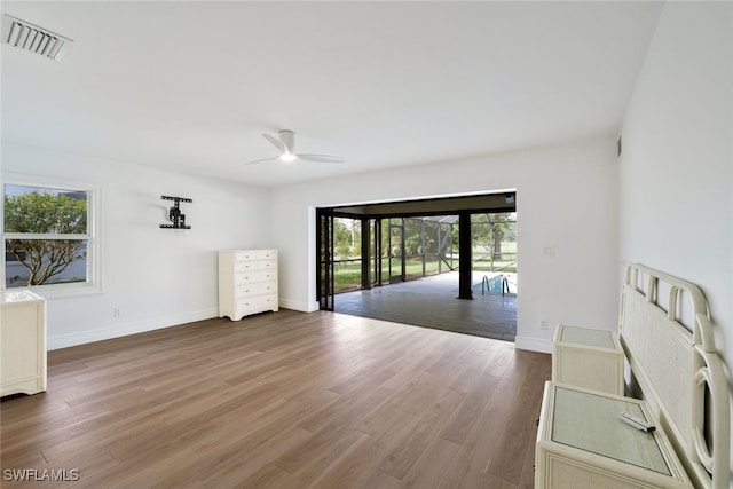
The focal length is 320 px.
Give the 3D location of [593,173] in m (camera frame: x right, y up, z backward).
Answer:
(2.48, 0.77, -3.52)

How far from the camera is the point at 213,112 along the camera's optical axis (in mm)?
2768

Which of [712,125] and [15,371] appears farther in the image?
[15,371]

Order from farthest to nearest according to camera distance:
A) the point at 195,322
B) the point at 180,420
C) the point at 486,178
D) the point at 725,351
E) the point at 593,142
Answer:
the point at 195,322 → the point at 486,178 → the point at 593,142 → the point at 180,420 → the point at 725,351

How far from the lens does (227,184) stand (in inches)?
229

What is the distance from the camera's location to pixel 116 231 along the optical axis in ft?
14.5

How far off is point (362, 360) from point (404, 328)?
1.48 meters

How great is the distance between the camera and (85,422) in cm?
235

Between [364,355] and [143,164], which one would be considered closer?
[364,355]

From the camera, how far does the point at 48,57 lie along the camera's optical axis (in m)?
1.94

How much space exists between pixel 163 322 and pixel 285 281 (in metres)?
2.14

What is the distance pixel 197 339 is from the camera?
171 inches

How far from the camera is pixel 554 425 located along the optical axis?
4.32ft

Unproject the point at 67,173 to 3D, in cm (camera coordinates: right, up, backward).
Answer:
(-374, 89, -404)

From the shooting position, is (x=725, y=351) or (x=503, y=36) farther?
(x=503, y=36)

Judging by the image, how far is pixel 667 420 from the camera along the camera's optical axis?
1278 mm

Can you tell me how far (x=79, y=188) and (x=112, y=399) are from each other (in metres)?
2.92

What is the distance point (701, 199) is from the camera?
1128mm

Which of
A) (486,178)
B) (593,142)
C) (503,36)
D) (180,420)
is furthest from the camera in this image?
(486,178)

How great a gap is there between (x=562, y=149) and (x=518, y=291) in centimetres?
173

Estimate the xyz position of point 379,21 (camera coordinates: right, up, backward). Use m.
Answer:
(0.07, 1.14, -1.64)

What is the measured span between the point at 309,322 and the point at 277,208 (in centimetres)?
250

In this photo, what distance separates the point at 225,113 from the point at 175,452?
254 centimetres
